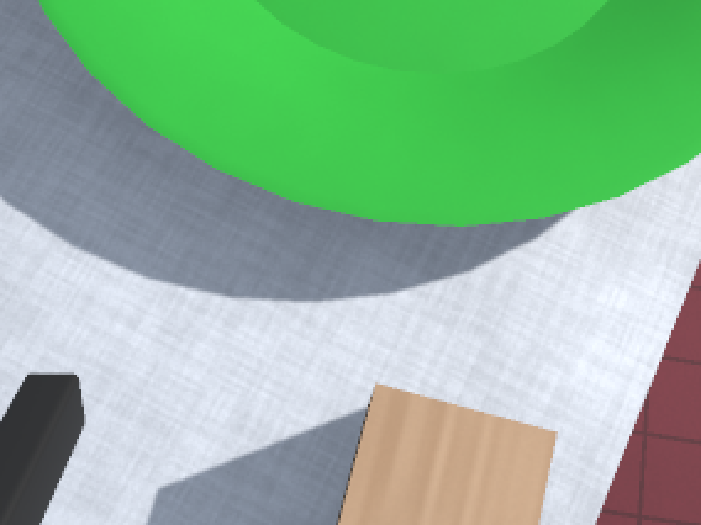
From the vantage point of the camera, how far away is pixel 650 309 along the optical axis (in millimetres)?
212

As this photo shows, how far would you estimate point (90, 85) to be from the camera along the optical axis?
0.725ft

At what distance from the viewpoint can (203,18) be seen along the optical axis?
0.216m

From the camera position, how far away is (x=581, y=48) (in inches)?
8.74

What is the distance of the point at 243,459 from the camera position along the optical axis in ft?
0.656

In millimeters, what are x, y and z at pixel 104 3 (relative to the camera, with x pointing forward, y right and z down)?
(209, -49, -52)

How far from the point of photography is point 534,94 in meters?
0.215

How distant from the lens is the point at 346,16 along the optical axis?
224mm

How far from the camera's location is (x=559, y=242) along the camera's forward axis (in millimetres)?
215

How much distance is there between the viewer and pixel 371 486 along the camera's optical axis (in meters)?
0.174
